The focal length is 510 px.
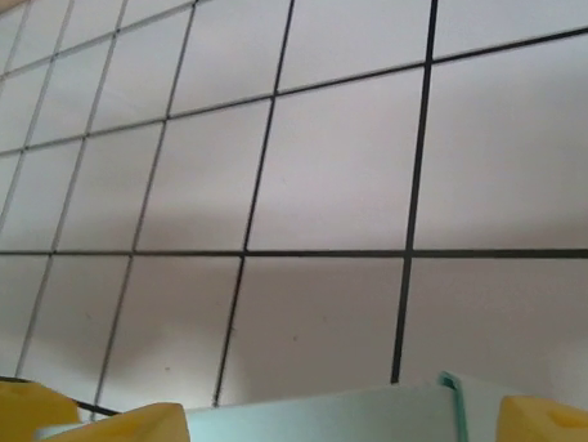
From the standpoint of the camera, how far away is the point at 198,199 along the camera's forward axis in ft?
1.070

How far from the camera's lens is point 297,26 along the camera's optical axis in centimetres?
32.4

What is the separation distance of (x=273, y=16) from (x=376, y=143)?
13.8 centimetres

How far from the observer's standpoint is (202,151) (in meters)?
0.339

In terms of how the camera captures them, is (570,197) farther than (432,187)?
No

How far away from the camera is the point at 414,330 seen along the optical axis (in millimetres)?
216

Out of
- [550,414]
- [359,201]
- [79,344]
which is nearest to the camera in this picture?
[550,414]

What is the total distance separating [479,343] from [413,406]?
0.354 feet

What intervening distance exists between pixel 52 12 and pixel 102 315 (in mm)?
378

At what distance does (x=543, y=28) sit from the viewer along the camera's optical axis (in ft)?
0.738

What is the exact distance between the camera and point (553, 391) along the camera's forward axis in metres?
0.177

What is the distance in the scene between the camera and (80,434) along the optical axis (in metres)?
0.078

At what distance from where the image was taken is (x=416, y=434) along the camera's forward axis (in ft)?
0.332

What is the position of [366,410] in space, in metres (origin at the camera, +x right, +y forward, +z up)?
(0.016, 0.107, -0.041)

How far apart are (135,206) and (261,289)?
137 mm

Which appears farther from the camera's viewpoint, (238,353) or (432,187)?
(238,353)

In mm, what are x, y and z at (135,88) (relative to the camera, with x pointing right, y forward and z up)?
(-124, 413, 104)

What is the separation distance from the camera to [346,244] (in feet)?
0.822

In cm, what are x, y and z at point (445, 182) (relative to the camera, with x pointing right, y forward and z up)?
(7.0, 22.9, 1.8)

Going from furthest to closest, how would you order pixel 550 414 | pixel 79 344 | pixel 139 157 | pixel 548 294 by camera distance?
1. pixel 139 157
2. pixel 79 344
3. pixel 548 294
4. pixel 550 414

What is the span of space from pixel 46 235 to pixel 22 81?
216 millimetres

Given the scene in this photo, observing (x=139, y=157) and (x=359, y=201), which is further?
(x=139, y=157)

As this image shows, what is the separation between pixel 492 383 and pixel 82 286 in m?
0.289
